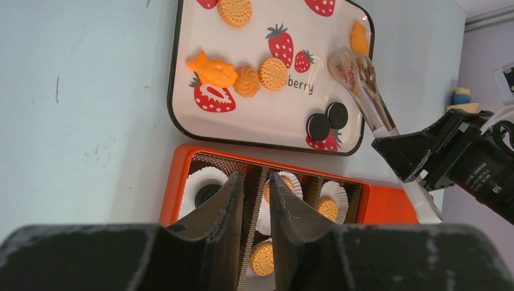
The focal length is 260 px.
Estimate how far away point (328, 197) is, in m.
0.454
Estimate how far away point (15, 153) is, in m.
0.243
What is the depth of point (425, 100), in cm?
61.9
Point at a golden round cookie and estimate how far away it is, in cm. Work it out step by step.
Location: (236, 18)
Endpoints: (219, 13), (252, 13)
Span in pixels = 252 - 219 = 33 px
True span ~ 4.5 cm
Depth = focal length * true span / span in pixels = 260 * 4.5 / 33 = 35.5 cm
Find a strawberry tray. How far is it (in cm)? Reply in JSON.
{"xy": [297, 30], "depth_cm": 40.2}
